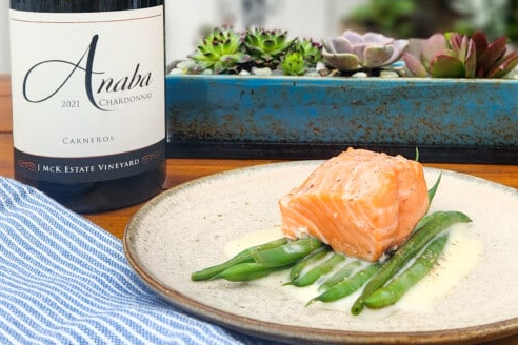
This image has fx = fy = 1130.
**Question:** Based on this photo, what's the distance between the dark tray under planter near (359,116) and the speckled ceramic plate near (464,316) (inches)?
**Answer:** 10.0 inches

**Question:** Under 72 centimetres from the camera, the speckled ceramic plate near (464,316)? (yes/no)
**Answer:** yes

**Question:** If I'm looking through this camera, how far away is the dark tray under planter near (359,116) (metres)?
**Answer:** 0.705 metres

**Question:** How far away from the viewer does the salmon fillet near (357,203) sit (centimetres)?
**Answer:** 49.3 centimetres

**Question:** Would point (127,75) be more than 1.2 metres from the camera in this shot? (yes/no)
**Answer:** no

